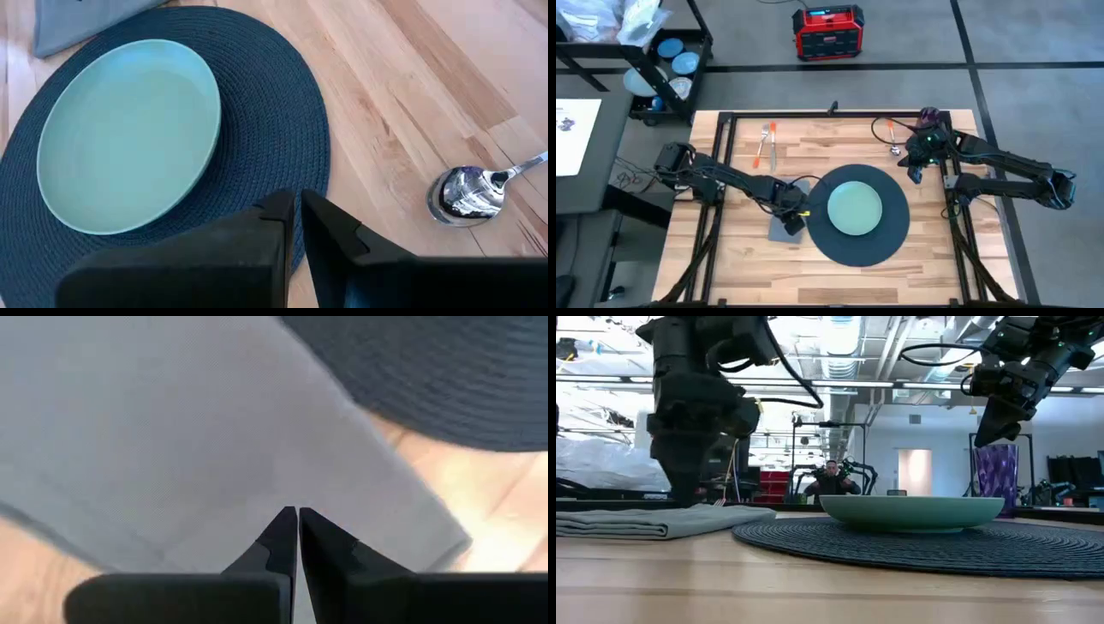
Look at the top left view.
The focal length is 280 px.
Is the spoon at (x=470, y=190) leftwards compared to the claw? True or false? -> False.
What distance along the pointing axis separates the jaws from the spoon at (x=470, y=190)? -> 2.8 in.
